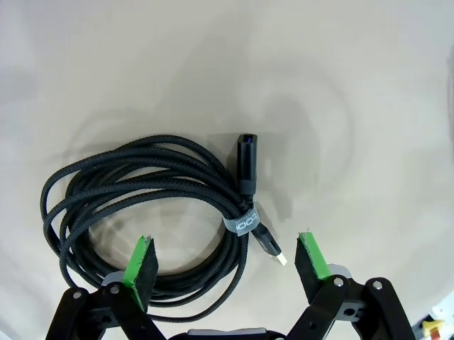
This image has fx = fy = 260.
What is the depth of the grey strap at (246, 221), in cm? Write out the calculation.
Real span ≈ 1.9 cm
Endpoints: (227, 228), (259, 217)
Apparent span = √((259 - 227)² + (228 - 217)²) = 34 px
Depth = focal length · real span / apparent span = 260 · 1.9 / 34 = 14.5 cm
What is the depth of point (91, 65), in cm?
11.7
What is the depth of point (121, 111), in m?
0.13
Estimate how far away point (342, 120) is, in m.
0.15
